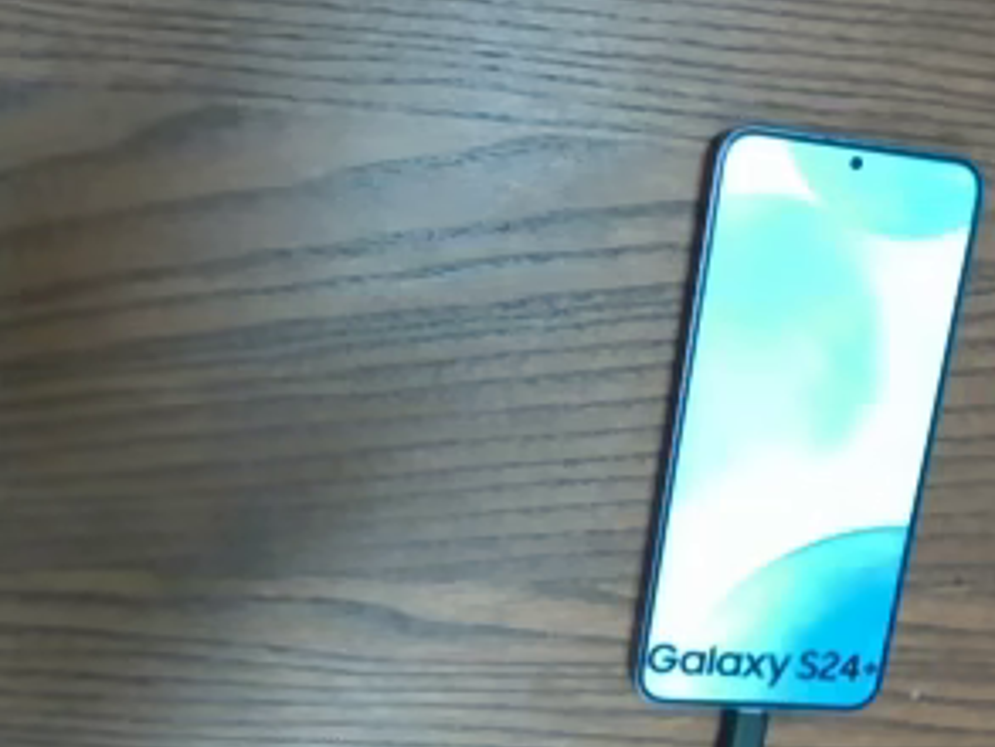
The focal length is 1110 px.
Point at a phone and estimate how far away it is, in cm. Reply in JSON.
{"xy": [837, 246], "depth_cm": 29.0}
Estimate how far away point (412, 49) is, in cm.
27.0
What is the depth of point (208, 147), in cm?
26.8
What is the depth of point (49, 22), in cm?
25.6
